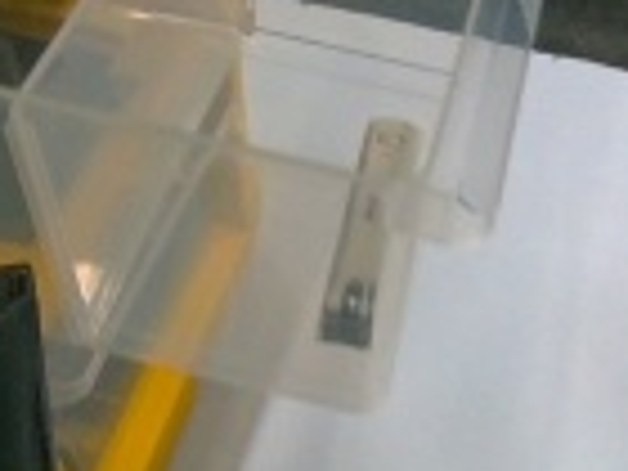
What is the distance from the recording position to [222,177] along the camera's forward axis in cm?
16.5

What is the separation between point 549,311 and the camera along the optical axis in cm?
37.4

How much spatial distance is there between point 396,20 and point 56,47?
0.385ft

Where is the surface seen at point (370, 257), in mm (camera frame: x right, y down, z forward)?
(10, 4, 174)

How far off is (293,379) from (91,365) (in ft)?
0.201

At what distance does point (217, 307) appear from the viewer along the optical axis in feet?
0.647

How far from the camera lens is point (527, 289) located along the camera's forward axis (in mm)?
381

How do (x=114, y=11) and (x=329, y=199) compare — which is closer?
(x=329, y=199)

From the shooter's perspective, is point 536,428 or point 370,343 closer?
point 370,343

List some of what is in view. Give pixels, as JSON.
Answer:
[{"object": "clear drawer", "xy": [262, 118]}]

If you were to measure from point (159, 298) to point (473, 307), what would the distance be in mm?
199

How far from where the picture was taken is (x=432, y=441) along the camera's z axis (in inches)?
13.40

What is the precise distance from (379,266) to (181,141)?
42 mm

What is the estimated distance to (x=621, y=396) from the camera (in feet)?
1.148

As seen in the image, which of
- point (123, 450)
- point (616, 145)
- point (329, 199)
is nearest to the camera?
point (329, 199)

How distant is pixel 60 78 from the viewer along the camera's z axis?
7.14 inches

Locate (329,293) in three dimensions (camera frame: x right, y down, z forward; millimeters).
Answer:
(3, 11, 185)

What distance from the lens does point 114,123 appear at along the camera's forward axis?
0.532 ft
